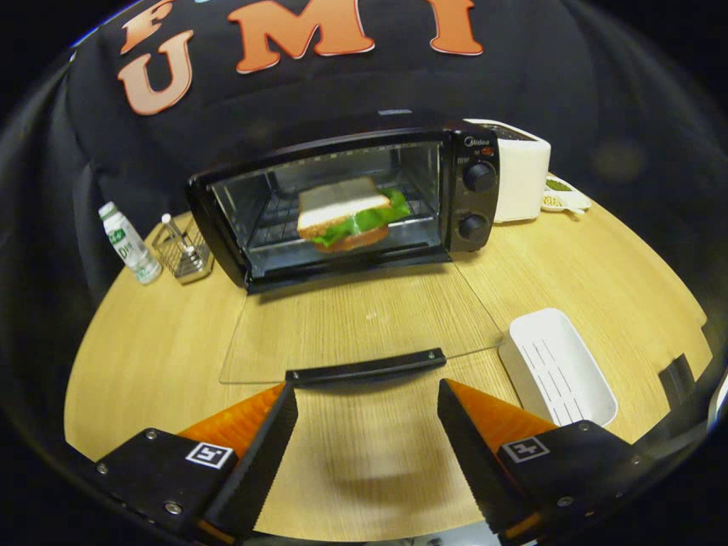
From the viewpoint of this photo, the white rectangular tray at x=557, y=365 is 19.3 cm away.
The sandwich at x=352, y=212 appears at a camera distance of 25.2 cm.
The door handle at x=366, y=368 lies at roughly 21.4 cm from the camera.
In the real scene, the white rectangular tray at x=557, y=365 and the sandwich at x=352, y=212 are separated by 25.2 cm, point to point.
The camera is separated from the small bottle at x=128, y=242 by 34.6 cm.
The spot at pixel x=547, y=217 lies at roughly 41.8 cm from the camera.
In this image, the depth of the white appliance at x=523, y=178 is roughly 34.5 cm.
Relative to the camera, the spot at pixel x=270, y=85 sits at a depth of 50.6 cm.
